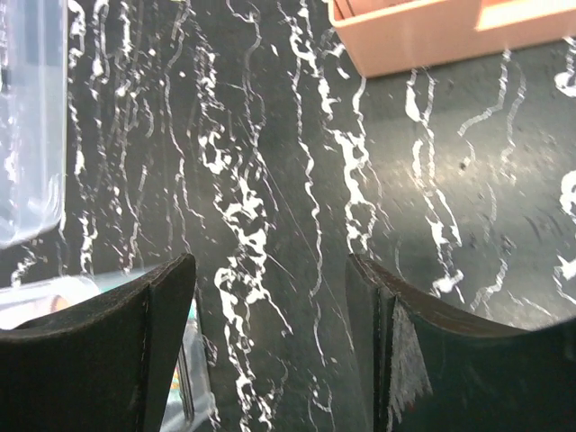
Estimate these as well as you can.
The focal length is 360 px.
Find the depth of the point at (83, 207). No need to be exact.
Around 41 centimetres.
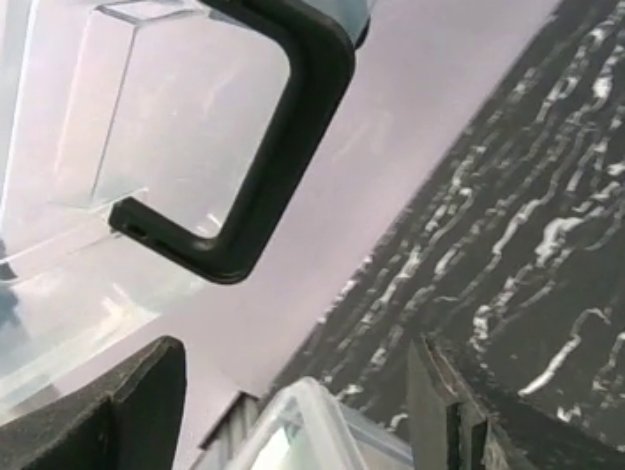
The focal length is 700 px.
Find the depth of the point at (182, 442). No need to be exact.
Around 85 centimetres.
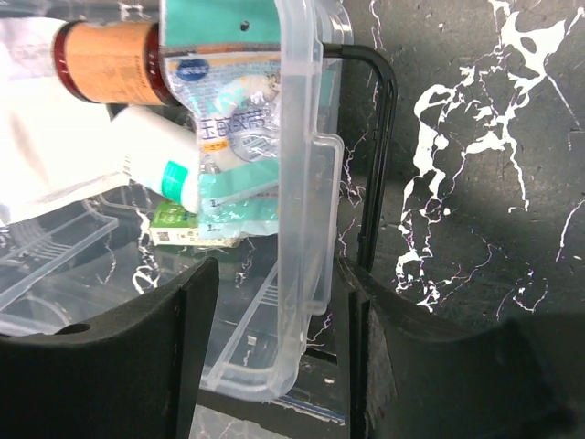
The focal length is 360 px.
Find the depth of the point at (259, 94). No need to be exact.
Around 17 centimetres.
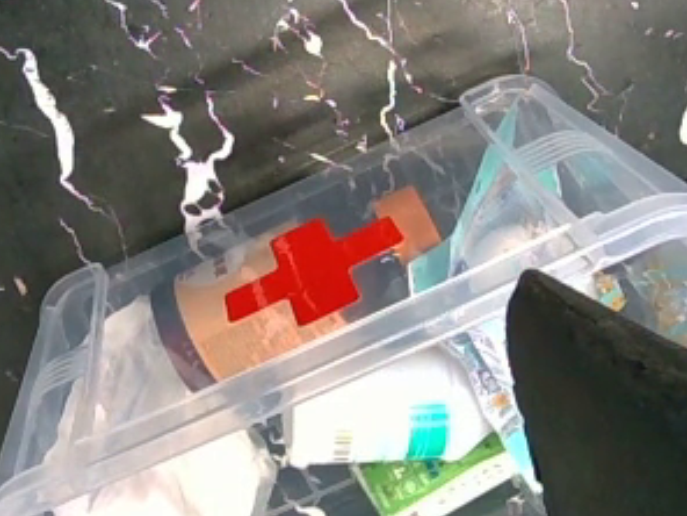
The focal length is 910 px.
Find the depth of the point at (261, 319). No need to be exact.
Around 27 centimetres.
